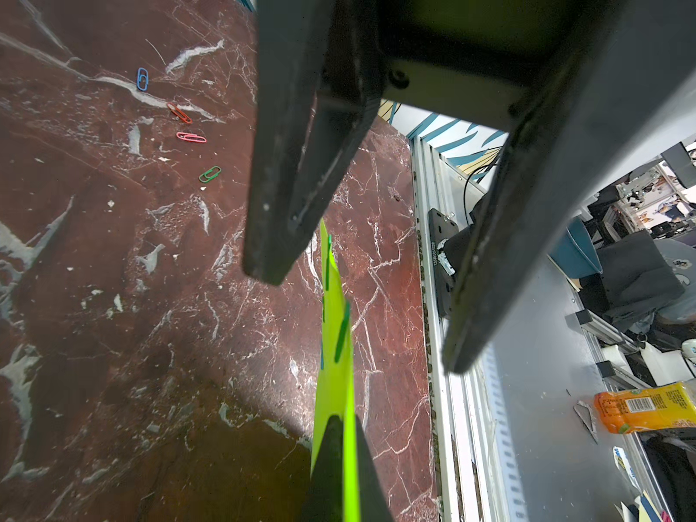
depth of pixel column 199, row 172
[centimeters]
Close to 28.5 centimeters.
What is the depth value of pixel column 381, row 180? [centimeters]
About 48.6 centimeters.
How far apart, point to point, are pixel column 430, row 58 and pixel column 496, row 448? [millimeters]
roughly 410 millimeters
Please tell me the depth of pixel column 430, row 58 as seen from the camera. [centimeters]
8.9 centimeters or so.
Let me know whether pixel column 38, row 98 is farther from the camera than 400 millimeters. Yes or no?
No
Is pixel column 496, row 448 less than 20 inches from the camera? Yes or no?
Yes
